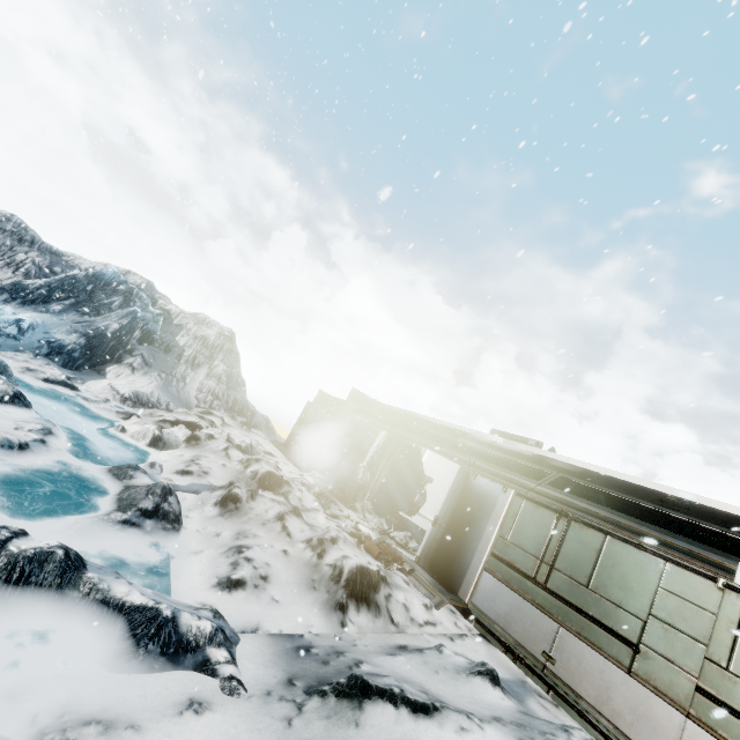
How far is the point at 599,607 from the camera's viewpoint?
20.3ft

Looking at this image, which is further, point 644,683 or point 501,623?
point 501,623

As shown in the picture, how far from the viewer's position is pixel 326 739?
141 inches

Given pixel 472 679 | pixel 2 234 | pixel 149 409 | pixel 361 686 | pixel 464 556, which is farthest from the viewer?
pixel 2 234

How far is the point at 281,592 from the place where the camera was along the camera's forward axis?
612 centimetres

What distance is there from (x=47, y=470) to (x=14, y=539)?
3577mm

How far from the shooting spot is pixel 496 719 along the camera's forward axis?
4.27m

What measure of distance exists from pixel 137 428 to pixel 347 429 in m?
7.65

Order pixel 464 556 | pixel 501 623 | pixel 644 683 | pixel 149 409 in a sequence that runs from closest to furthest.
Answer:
pixel 644 683 → pixel 501 623 → pixel 464 556 → pixel 149 409

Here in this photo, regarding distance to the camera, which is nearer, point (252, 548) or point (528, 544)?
point (252, 548)

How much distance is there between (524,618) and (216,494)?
7.21 meters

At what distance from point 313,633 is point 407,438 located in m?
7.92

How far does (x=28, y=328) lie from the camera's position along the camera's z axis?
48.9 feet

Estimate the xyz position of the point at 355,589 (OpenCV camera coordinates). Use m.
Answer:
(-0.26, 3.89, 6.57)

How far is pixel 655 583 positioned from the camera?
5.81 metres

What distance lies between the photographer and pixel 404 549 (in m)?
9.69

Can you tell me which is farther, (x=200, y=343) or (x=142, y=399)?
(x=200, y=343)

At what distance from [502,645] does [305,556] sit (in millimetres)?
4093

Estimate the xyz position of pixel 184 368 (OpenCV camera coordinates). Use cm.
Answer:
(-1038, -10, 2070)

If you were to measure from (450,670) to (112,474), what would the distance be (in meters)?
7.53

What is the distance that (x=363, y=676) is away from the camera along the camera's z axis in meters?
4.15

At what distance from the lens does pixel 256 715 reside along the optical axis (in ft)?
12.3

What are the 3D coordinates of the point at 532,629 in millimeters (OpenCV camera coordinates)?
(2976, 4755, 6777)
